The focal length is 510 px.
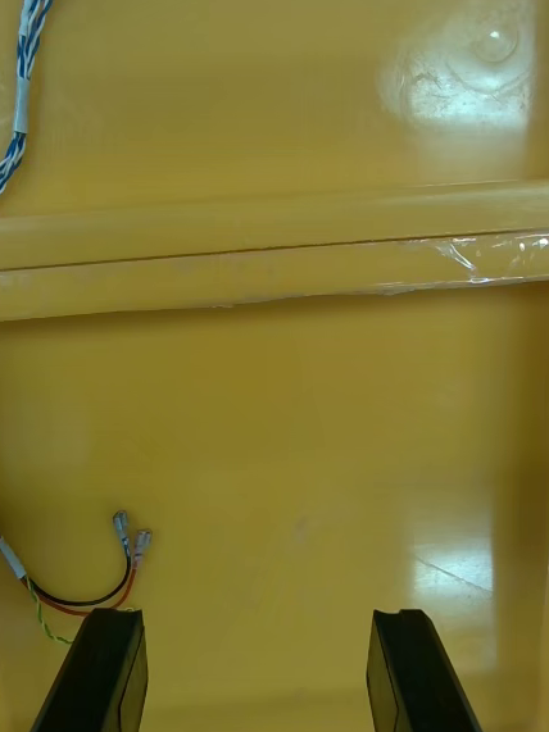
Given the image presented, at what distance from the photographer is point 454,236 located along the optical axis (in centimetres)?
17.0

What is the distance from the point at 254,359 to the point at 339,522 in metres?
0.095

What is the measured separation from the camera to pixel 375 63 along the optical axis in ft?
0.678

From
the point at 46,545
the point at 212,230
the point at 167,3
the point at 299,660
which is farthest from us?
the point at 299,660

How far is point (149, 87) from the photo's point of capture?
20.1cm

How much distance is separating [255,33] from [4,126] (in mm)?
106

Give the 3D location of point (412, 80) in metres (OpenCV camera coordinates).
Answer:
(0.056, -0.117, 0.210)

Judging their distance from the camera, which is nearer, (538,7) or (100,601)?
(538,7)

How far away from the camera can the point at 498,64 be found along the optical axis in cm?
21.1

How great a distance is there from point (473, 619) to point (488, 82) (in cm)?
26.6

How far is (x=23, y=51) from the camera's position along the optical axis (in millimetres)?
190

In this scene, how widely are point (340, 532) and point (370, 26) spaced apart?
0.226 meters

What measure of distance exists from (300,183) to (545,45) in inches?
4.45

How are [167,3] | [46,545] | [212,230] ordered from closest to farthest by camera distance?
1. [212,230]
2. [167,3]
3. [46,545]

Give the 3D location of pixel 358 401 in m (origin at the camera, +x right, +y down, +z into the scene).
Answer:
(0.040, 0.017, 0.241)

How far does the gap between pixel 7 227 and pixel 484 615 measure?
29.4 cm

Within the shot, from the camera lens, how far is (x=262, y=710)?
28.0 cm

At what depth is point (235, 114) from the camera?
0.207 meters

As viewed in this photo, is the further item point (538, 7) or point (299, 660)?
point (299, 660)

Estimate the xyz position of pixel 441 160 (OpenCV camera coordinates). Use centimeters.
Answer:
(7.1, -8.7, 21.8)

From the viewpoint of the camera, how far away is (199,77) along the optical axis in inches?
7.96

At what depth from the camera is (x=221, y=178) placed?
0.212 meters

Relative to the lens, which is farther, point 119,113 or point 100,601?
point 100,601
